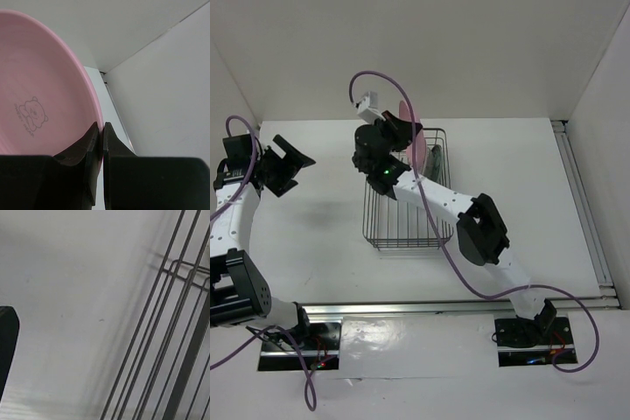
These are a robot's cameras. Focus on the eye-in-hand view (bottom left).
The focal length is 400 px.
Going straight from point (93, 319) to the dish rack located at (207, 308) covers 11.6 centimetres.
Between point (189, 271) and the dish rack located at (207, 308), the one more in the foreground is the dish rack located at (207, 308).
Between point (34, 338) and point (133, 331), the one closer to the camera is point (34, 338).
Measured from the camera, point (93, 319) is 38.5 centimetres away.
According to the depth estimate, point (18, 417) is 36.8 centimetres from the camera.
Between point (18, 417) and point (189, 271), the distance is 21.1 centimetres.
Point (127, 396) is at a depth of 40.4 centimetres.
